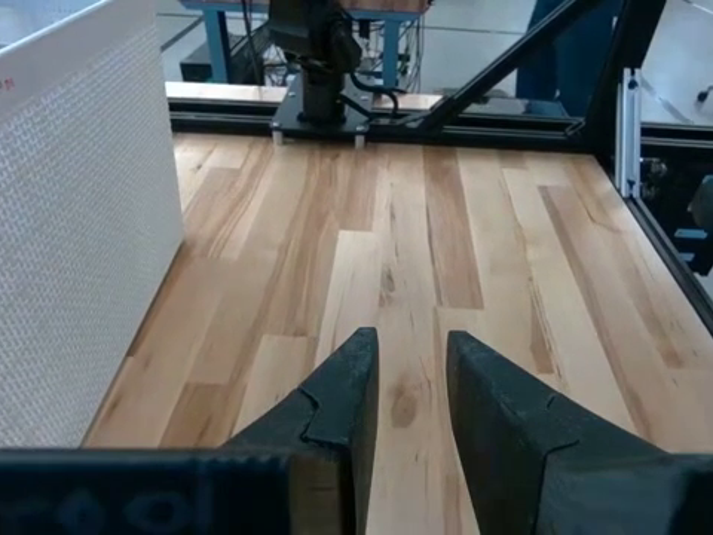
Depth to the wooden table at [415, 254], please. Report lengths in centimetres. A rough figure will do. 47 cm
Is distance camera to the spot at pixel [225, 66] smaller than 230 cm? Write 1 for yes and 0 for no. 1
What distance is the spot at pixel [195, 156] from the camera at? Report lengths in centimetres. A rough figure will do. 62 cm
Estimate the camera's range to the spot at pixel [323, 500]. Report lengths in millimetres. 51 mm
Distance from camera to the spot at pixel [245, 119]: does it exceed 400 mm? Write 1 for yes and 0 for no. 1
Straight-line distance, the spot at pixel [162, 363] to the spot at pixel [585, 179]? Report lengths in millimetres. 519 mm
